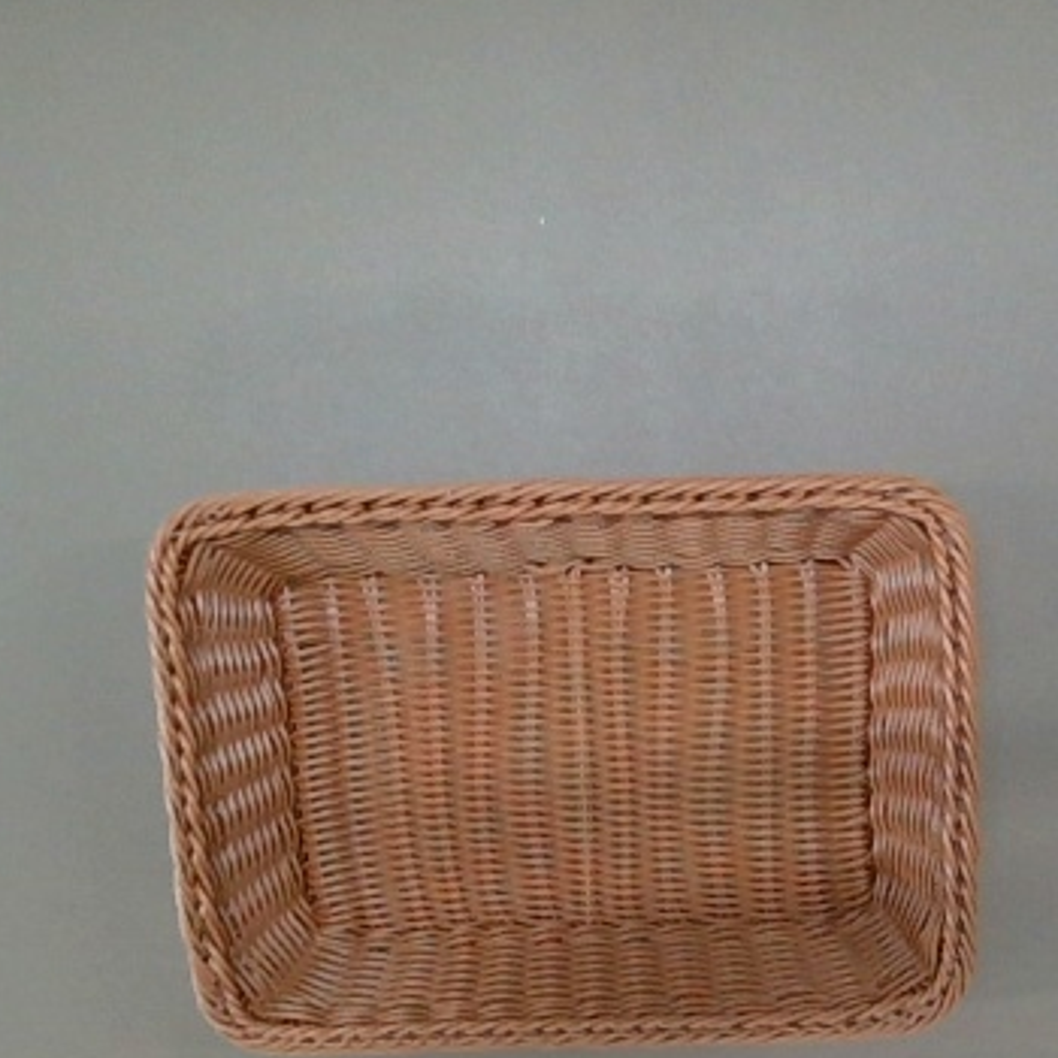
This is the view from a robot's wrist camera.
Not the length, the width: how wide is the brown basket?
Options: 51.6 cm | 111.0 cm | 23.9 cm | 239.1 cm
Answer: 23.9 cm
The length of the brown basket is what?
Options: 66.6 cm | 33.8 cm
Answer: 33.8 cm
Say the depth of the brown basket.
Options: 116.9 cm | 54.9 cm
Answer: 54.9 cm
